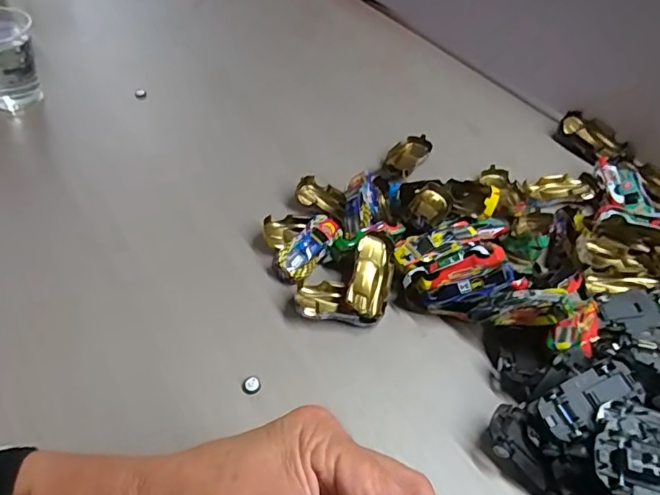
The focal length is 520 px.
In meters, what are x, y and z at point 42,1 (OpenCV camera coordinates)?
(-0.345, -0.296, 0.610)

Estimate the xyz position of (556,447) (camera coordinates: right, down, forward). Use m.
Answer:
(0.128, 0.113, 0.300)

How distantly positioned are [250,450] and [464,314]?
0.210 meters

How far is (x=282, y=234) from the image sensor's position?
1.330ft

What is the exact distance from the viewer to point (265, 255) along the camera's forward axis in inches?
15.79

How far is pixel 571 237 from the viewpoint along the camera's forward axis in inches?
17.30

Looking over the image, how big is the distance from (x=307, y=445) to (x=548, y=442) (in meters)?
0.169

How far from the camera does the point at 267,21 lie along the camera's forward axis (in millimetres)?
646

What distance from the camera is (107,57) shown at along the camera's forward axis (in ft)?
1.861

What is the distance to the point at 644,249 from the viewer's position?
434mm

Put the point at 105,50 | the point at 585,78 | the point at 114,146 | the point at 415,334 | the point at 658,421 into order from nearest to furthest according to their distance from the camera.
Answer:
the point at 658,421
the point at 415,334
the point at 114,146
the point at 105,50
the point at 585,78

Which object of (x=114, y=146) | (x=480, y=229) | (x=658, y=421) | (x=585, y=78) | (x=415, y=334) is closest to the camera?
(x=658, y=421)

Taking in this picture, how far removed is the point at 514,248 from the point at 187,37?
43.3 centimetres

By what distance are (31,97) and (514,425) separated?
507 millimetres

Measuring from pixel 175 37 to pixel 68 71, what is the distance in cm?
12.7

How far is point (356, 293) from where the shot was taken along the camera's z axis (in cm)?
37.2

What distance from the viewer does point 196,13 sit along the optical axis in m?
0.615

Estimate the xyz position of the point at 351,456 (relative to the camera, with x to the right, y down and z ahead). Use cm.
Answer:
(0.8, 8.1, 20.2)

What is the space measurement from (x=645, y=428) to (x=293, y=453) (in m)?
0.211

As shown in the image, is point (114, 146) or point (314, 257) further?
point (114, 146)

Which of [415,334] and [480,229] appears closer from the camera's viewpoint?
[415,334]

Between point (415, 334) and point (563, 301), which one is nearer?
point (563, 301)

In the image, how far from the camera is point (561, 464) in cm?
30.2
